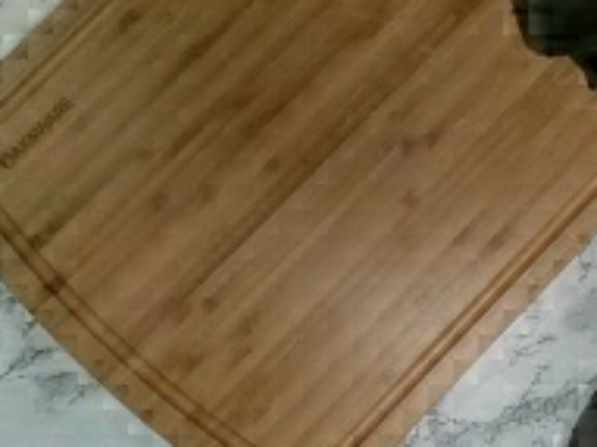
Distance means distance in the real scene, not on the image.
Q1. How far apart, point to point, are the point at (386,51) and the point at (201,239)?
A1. 5.7 in

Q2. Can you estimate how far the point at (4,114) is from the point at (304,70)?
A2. 6.4 in

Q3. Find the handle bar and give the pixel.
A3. not in this picture

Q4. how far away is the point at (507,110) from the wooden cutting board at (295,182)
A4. 4.9 in

